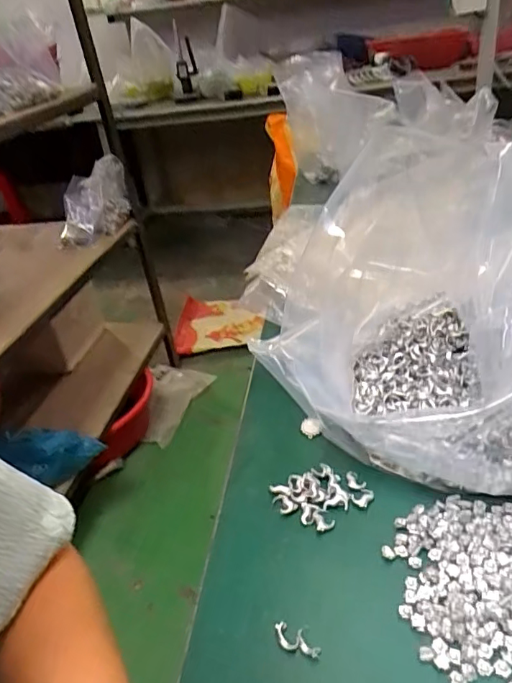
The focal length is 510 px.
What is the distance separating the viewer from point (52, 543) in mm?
314

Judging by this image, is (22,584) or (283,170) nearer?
(22,584)

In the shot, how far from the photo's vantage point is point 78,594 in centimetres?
31.7

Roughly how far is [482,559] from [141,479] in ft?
3.904

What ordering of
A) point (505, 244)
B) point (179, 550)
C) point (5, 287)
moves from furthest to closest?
point (5, 287)
point (179, 550)
point (505, 244)

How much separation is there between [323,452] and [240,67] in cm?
209.6

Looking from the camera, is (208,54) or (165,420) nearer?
(165,420)

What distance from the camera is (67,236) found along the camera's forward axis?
144.4 cm

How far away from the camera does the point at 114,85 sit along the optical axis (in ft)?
8.109

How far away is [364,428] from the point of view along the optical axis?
43.6 cm

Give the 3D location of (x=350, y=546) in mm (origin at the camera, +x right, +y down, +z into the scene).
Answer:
(73, 158, 395)

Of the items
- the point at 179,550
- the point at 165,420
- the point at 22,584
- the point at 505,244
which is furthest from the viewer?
the point at 165,420

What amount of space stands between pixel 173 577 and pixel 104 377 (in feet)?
1.974

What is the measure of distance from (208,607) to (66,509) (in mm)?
122

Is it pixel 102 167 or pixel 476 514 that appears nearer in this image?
pixel 476 514

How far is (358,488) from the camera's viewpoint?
0.437 m

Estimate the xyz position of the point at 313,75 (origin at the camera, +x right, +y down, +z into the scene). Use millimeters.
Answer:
(118, -550, 1059)

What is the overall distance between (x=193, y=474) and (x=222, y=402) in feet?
1.025

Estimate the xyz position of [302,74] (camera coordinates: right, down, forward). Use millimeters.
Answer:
(95, -546, 1046)

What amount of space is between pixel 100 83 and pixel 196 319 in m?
0.964

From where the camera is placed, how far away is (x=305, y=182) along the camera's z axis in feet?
3.800

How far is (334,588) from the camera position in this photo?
367 millimetres

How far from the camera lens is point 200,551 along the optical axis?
4.124ft
